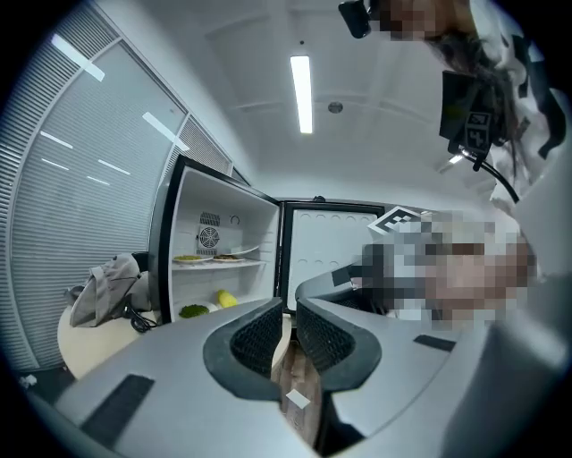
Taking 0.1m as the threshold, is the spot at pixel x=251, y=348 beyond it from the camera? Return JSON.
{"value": false}
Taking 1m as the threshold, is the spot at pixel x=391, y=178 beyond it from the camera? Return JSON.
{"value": true}
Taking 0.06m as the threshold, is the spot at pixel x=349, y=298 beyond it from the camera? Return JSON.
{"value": true}
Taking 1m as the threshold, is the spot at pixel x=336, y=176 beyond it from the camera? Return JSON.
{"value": true}
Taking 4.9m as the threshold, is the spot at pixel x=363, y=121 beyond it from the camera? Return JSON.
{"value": false}
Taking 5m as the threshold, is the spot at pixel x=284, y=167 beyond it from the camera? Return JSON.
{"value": false}
